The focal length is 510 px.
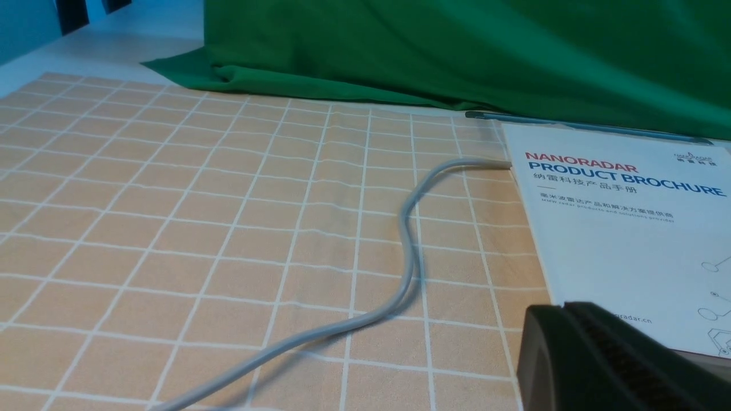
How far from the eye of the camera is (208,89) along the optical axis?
552 mm

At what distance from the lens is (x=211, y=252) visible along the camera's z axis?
32.9 cm

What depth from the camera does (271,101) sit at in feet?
1.792

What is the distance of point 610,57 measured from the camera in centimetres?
52.0

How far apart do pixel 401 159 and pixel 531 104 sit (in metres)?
0.180

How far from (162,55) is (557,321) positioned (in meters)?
0.633

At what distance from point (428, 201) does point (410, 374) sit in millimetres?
171

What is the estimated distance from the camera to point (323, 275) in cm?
32.0

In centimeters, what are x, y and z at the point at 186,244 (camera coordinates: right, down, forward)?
(-11.7, 2.1, 33.3)

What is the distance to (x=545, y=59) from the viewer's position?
1.710ft

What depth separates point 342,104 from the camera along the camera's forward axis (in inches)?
22.07

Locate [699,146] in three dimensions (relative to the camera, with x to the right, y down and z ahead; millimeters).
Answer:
(337, -67, 525)

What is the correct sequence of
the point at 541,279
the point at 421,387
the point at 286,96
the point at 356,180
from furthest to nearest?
1. the point at 286,96
2. the point at 356,180
3. the point at 541,279
4. the point at 421,387

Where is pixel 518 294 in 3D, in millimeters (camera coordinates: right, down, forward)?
(93, 51, 320)

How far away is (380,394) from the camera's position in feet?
0.820

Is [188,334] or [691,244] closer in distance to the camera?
[188,334]

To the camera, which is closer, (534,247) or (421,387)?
(421,387)

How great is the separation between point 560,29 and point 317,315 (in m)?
0.392

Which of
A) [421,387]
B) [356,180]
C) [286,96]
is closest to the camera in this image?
[421,387]

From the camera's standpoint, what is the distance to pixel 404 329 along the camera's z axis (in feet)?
0.943

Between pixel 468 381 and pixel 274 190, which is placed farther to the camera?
pixel 274 190

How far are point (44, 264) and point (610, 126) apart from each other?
0.523 meters

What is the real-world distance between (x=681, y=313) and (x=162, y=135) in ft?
1.362
